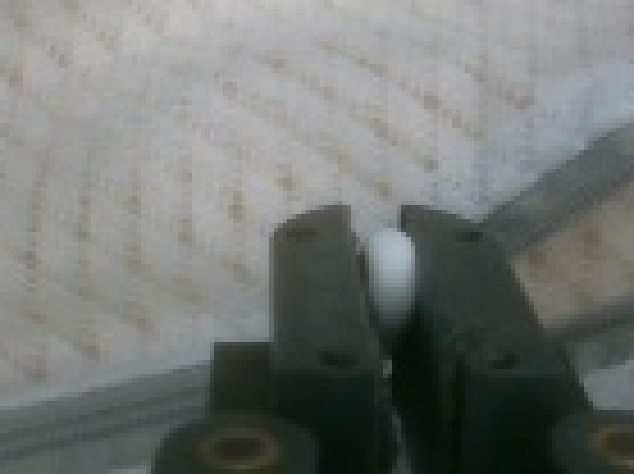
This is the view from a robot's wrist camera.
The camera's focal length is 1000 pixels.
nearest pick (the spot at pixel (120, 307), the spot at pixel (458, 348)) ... the spot at pixel (458, 348)
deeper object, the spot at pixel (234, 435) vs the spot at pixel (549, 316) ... the spot at pixel (549, 316)
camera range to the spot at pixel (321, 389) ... 7.4 centimeters
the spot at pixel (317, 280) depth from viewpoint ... 8.6 centimeters
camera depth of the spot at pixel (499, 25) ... 13.6 centimeters
